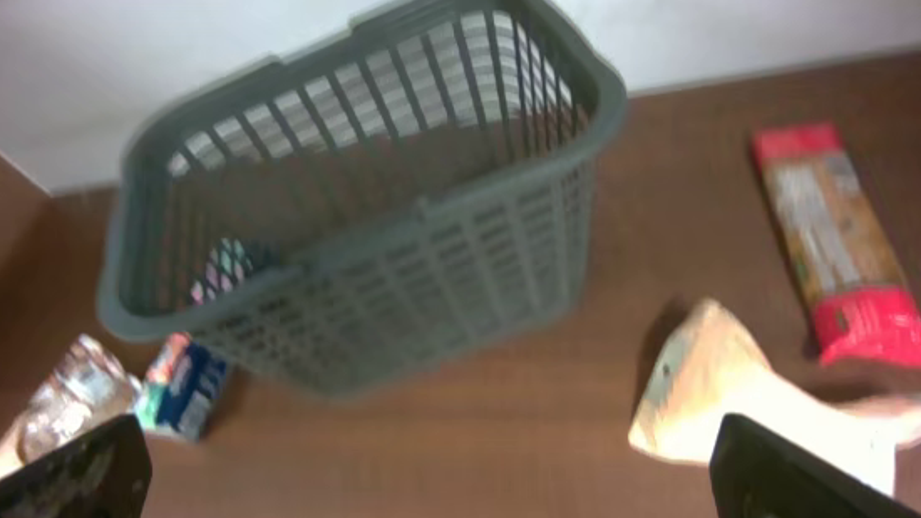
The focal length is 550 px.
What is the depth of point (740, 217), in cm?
62.1
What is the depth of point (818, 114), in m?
0.68
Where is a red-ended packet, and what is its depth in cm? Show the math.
Pixel: (844, 262)
Endpoints: (798, 279), (884, 233)
Apparent size = sqrt((884 - 798)**2 + (279 - 233)**2) = 98 px
Actual size ~ 9.1 cm
Distance = focal length * actual size / apparent size = 550 * 9.1 / 98 = 51.1 cm
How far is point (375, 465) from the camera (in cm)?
57.1
